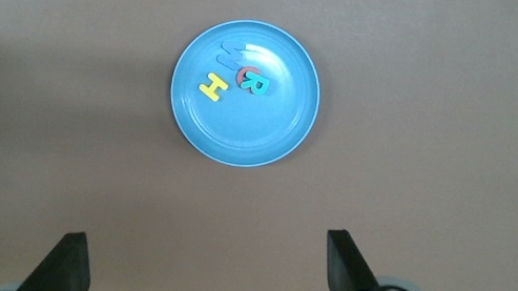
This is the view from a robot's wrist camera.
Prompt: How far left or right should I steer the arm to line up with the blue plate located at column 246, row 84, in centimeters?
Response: 2.9 cm to the right

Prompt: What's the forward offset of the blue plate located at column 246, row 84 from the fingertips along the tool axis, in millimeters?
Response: 391 mm

